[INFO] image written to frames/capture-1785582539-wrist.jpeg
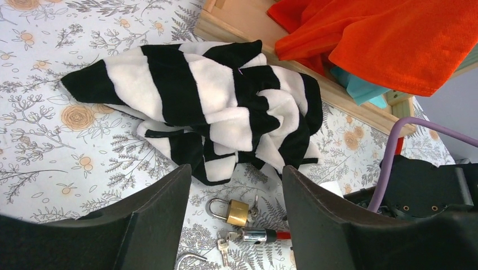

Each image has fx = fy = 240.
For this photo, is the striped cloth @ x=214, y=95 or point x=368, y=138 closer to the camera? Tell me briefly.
Going with the striped cloth @ x=214, y=95.
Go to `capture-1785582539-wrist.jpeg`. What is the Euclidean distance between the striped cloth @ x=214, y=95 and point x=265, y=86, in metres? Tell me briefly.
Somewhere around 0.097 m.
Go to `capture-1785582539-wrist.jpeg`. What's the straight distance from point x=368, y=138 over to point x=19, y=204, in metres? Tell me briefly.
Best guess: 0.654 m.
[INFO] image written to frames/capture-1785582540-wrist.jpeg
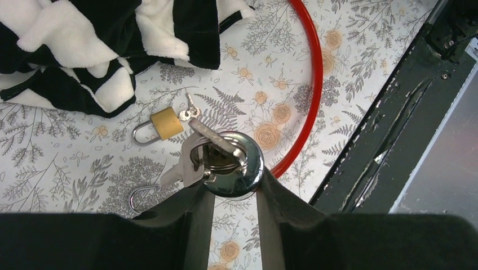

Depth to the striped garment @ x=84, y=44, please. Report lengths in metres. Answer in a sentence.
The depth is 0.226 m.
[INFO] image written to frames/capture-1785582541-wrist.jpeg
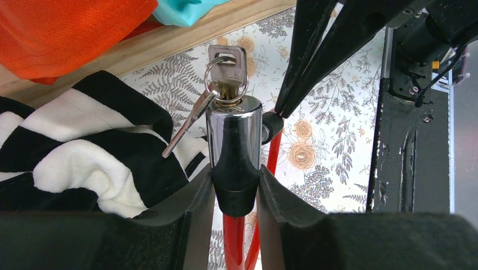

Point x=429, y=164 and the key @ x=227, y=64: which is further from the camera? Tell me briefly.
Probably point x=429, y=164.
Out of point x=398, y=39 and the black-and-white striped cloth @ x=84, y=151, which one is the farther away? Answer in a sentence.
I think point x=398, y=39.
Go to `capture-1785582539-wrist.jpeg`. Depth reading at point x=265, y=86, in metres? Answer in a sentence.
I'd estimate 0.385 m.
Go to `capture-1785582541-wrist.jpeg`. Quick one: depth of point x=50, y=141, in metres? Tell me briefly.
Roughly 0.235 m from the viewpoint.
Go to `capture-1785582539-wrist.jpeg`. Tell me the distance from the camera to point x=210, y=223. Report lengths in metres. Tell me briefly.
Roughly 0.367 m from the viewpoint.
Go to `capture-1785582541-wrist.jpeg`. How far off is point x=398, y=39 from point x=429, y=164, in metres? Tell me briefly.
Somewhere around 0.232 m.
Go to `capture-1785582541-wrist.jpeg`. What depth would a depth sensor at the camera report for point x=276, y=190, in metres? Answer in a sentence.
The camera is 0.100 m from point x=276, y=190.
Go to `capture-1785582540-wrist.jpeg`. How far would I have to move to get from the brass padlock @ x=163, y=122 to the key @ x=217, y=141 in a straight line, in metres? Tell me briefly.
Around 0.231 m.
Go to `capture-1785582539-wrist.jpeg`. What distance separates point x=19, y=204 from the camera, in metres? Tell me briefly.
0.282 m.
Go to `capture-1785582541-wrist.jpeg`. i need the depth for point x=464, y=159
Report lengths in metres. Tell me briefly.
Depth: 0.387 m.
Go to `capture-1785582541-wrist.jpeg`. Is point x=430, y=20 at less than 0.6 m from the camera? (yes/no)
Yes.
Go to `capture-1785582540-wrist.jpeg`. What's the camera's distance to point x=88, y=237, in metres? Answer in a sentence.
Point x=88, y=237 sits about 0.032 m away.
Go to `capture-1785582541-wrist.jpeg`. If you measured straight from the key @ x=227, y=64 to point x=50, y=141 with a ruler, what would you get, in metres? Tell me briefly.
Straight line: 0.228 m.
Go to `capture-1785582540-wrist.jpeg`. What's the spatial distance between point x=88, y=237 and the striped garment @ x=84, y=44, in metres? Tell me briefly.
roughly 0.252 m
